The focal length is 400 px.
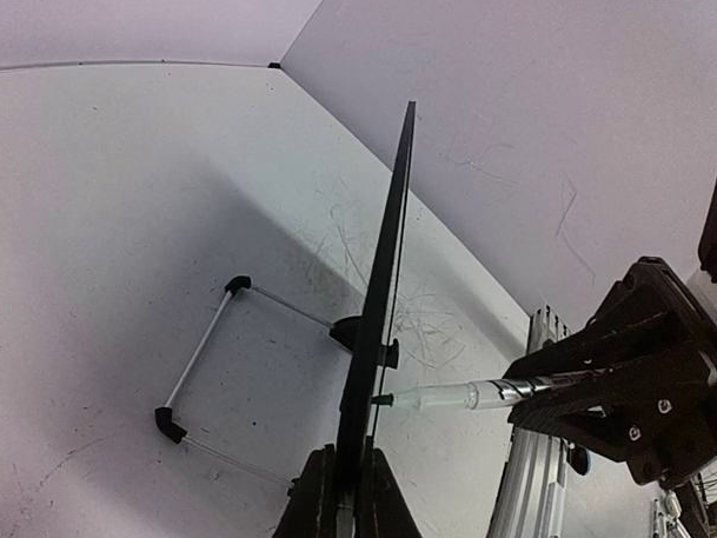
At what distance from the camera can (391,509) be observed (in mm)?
66

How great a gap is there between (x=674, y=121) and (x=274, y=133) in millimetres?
679

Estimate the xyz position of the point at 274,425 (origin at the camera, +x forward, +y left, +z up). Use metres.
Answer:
(0.279, 0.062, -0.117)

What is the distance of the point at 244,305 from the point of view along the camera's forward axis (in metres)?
0.334

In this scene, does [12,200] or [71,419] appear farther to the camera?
[12,200]

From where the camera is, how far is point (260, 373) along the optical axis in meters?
0.302

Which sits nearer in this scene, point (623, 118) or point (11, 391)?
point (11, 391)

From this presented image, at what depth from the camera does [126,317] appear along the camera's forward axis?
0.840 feet

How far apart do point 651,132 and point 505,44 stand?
1.003 ft

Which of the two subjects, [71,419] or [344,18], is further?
[344,18]

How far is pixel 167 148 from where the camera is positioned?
394 millimetres

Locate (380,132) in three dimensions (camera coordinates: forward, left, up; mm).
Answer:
(773, -46, 273)

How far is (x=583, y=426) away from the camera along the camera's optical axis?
13.9 centimetres

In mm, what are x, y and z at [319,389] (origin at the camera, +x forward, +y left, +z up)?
(327, 32, -101)

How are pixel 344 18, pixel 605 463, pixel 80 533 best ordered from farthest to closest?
pixel 344 18, pixel 605 463, pixel 80 533

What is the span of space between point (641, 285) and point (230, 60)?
0.773 m

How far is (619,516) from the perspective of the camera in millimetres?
478

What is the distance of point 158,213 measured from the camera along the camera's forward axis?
33.3 cm

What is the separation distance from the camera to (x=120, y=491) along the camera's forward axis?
0.181m

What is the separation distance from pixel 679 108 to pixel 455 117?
428mm

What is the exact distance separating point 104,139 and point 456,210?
2.014 ft

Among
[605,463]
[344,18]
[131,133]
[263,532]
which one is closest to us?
[263,532]

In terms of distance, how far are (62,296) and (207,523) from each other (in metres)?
0.182
